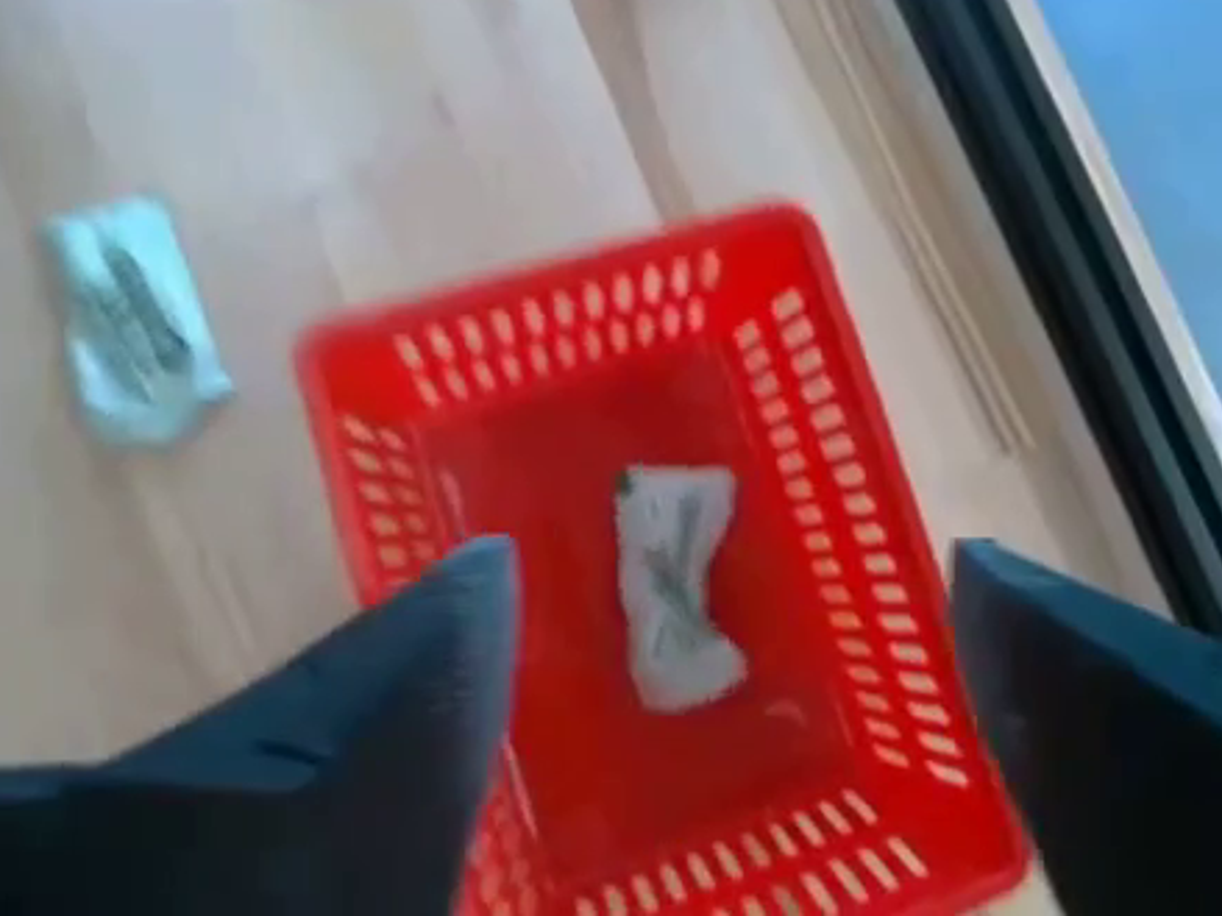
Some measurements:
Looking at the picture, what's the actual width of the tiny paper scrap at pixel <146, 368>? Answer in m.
around 0.033 m

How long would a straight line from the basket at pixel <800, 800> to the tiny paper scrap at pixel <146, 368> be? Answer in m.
around 0.194 m

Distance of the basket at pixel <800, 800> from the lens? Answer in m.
around 0.224 m

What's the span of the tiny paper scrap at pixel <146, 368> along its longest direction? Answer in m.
around 0.063 m

